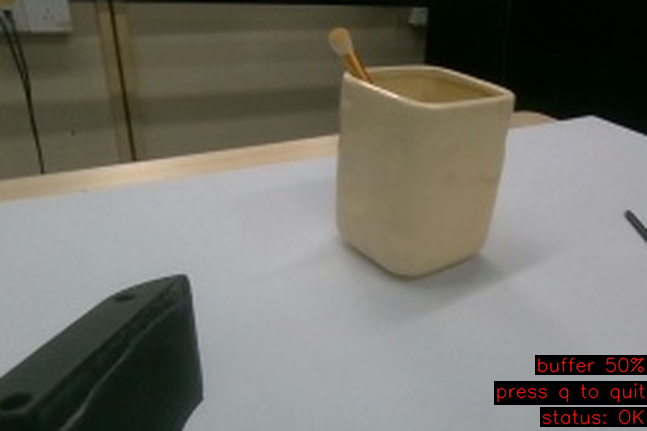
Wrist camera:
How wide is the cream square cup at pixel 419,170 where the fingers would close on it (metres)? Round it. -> roughly 0.10 m
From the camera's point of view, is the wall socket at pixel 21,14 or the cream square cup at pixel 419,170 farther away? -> the wall socket
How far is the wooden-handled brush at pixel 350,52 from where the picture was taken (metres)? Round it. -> roughly 0.32 m
